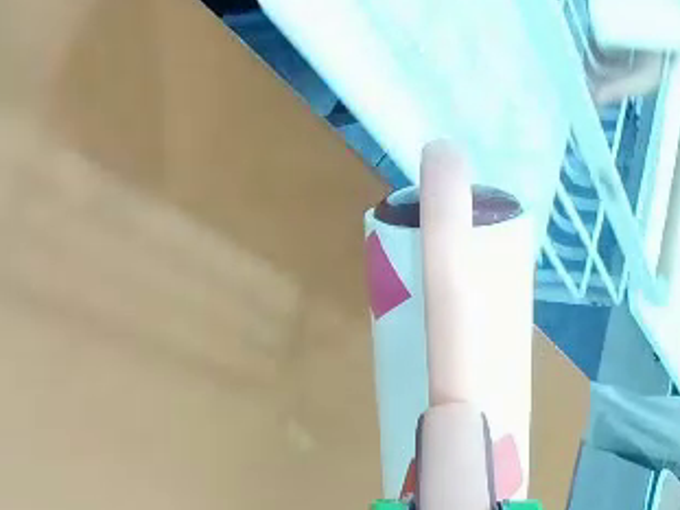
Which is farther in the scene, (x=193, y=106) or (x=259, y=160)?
(x=259, y=160)

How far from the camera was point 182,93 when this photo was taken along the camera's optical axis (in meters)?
0.467

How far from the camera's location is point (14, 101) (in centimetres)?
37.6

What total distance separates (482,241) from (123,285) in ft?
1.005

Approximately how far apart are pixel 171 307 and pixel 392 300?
0.303 m

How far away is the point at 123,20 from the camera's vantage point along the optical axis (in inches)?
16.79

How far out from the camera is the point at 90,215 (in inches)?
16.56

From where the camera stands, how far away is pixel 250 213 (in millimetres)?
521

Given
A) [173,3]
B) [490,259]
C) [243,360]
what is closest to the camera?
[490,259]

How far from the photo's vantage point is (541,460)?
95.0 cm

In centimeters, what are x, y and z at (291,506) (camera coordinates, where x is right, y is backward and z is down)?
(-3.8, -56.5, 18.3)

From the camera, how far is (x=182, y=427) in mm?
479

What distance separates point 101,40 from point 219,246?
0.494ft

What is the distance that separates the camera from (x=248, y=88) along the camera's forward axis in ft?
1.672

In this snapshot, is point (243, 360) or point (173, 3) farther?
point (243, 360)

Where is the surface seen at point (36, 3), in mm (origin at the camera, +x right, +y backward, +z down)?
(-159, -380, -131)

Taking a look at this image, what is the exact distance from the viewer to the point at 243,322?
1.706 ft

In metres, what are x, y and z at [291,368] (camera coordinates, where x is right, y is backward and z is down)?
(-0.035, -0.561, 0.080)

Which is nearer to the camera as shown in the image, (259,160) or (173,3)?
(173,3)

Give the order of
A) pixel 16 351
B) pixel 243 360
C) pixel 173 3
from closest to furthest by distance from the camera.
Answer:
pixel 16 351 < pixel 173 3 < pixel 243 360

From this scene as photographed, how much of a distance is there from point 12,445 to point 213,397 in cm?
14.8

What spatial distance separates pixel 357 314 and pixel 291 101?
0.176m

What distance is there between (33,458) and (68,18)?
0.231m
